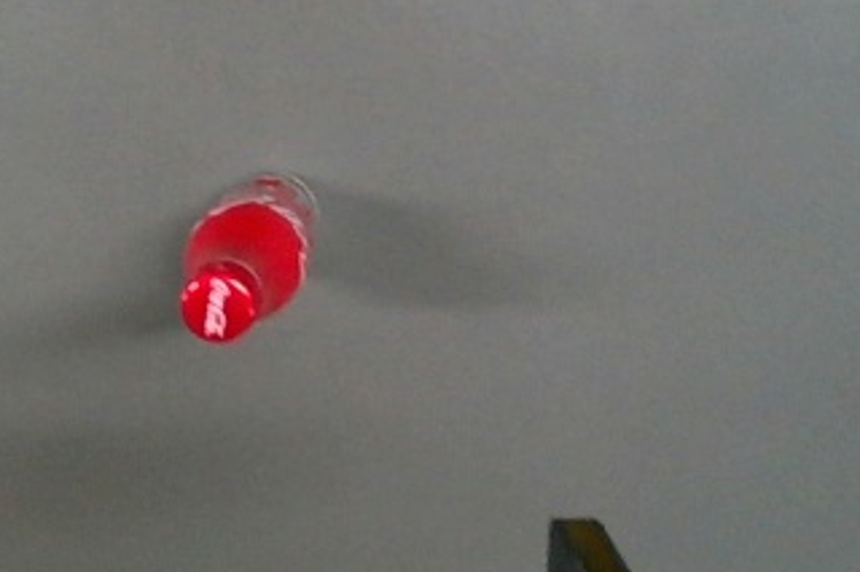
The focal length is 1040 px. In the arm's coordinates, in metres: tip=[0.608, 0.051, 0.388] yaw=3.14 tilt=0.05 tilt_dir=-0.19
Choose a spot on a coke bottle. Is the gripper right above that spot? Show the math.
Coke bottle: at (245, 261)
Where the gripper would land: (318, 194)
Gap right in the picture ≈ -0.023 m
Gap up in the picture ≈ -0.006 m
Picture right, in the arm's axes = (cos(yaw), sin(yaw)) = (cos(3.14), sin(3.14)) = (-1.000, 0.002)
Picture up, in the arm's axes = (-sin(yaw), cos(yaw)) = (-0.002, -1.000)
Move = gap right * picture right + gap up * picture up = -0.023 * (-1.000, 0.002) + (-0.006) * (-0.002, -1.000) = (0.023, 0.006) m
Goal = tip + move = (0.608, 0.051) + (0.023, 0.006) = (0.631, 0.057) m
Length of the move = sqrt(0.023^2 + 0.006^2) = 0.024 m
Lined up (within 0.02 m)? 0.024 >= 0.02, so no
